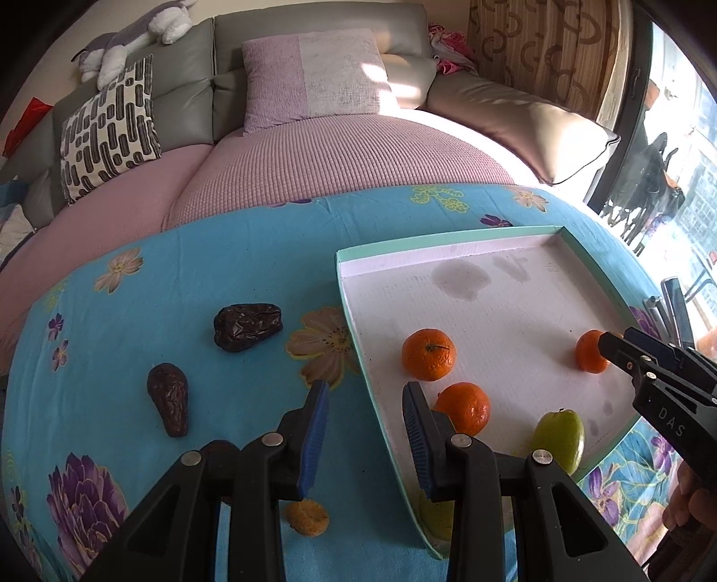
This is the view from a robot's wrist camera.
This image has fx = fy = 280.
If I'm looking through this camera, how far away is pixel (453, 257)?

10.2 inches

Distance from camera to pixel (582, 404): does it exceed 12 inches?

No

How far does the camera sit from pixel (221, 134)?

25.3 inches

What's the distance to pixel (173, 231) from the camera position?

11.2 inches

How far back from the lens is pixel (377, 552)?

4.7 inches

